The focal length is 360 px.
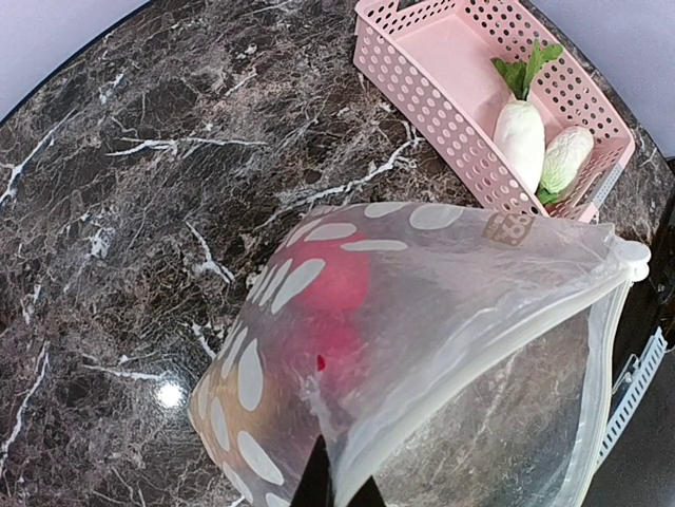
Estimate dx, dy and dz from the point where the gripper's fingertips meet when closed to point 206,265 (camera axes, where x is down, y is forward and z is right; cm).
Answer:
(-4.5, 22.0, -11.2)

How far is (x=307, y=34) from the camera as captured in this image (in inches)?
14.47

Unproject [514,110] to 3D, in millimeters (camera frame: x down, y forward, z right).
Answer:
(-153, 327, 196)

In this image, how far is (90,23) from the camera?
0.33 metres

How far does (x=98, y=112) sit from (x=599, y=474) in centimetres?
74.4

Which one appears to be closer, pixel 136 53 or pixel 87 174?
pixel 87 174

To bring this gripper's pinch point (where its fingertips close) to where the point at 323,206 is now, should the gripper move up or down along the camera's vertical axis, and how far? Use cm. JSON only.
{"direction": "up", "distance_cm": 9.9}

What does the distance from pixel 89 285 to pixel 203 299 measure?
120 millimetres

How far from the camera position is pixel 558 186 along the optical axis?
31.7 centimetres

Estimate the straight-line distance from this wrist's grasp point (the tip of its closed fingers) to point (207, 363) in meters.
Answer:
0.23

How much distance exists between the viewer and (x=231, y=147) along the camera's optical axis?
0.33m

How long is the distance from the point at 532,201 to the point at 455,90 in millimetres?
179

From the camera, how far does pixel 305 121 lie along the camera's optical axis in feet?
1.14

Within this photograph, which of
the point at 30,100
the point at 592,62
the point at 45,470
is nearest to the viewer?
the point at 45,470

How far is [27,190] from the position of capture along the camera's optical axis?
0.987ft

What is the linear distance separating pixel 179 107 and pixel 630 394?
64.5 cm

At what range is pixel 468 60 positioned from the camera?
38.3cm

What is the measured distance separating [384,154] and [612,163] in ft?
0.86

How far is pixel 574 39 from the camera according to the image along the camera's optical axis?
0.46 meters

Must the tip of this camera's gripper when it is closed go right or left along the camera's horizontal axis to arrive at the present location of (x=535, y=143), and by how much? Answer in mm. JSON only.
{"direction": "right", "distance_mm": 207}

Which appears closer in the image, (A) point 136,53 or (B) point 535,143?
(B) point 535,143

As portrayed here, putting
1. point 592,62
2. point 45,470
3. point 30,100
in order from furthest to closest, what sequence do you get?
point 592,62 > point 30,100 > point 45,470

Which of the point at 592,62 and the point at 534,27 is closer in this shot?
the point at 534,27

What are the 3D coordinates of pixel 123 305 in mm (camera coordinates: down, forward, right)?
(47, 297, -189)

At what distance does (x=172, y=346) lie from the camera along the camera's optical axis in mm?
296

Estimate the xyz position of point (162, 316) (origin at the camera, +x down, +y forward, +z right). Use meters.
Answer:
(0.055, 0.300, -0.149)

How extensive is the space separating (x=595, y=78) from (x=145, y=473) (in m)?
0.80
